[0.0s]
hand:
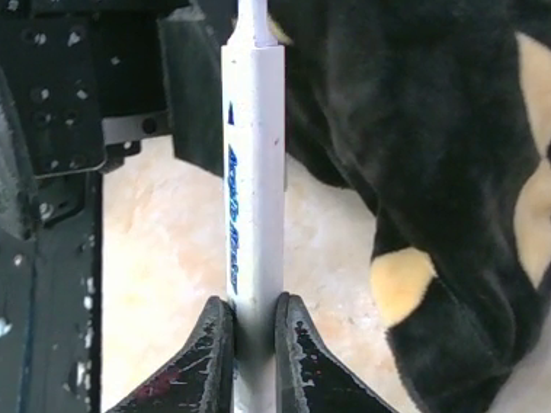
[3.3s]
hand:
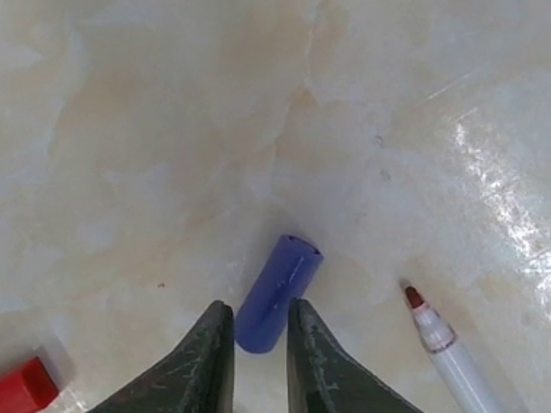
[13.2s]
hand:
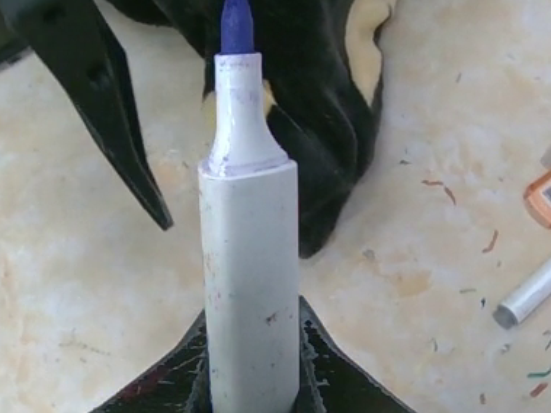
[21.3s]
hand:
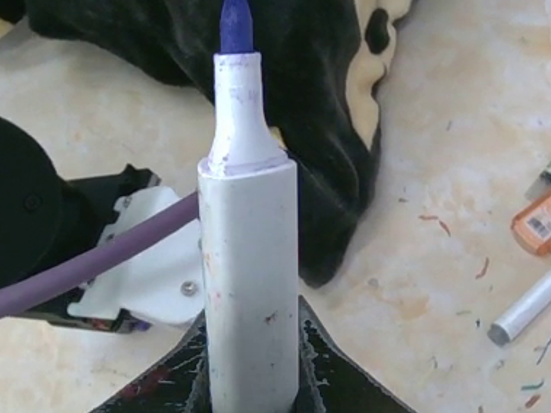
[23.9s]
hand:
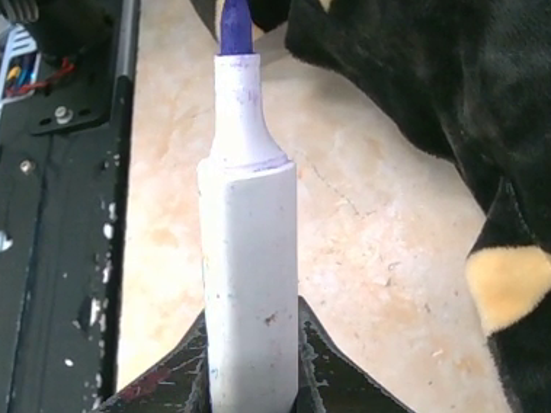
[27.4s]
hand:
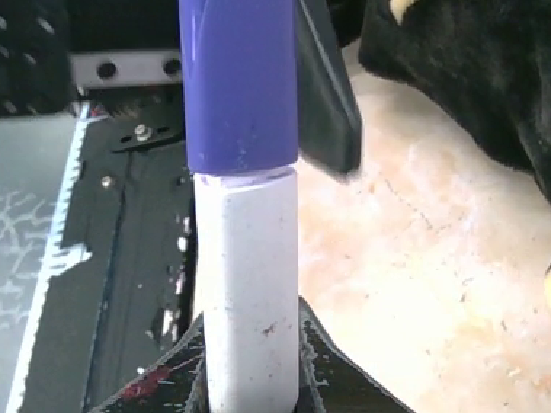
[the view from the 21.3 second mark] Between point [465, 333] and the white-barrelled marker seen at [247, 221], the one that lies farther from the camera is point [465, 333].
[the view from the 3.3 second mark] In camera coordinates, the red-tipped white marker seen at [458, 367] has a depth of 159 mm.
